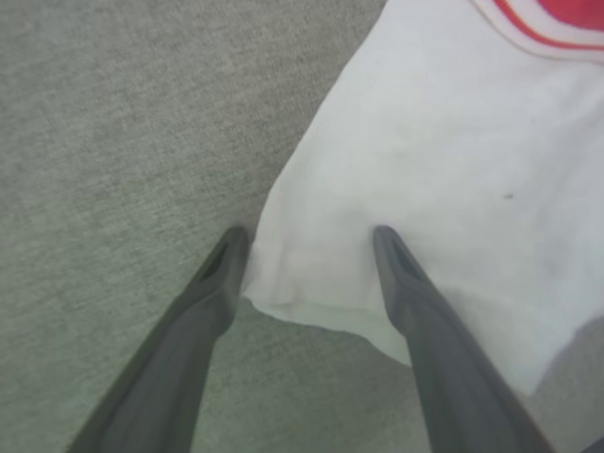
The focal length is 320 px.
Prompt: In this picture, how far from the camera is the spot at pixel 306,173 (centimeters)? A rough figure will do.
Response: 10cm

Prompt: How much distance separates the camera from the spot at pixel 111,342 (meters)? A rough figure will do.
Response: 0.10m

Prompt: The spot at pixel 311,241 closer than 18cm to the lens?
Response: Yes

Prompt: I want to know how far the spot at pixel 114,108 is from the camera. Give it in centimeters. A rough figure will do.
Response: 10cm

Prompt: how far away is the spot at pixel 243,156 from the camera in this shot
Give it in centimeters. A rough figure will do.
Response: 10cm

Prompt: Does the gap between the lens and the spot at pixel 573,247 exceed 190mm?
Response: No

